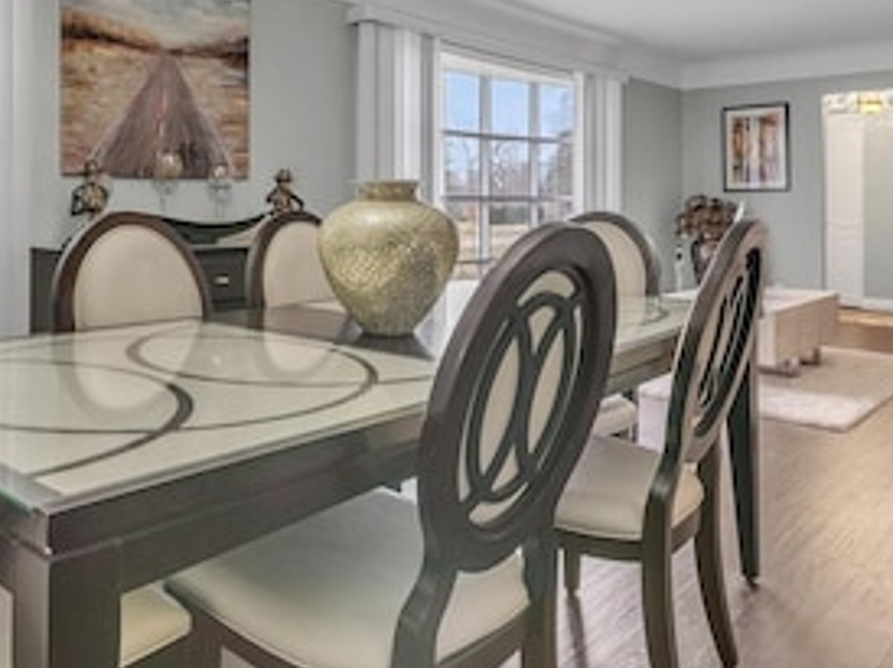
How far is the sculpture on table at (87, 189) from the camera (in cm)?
344.9
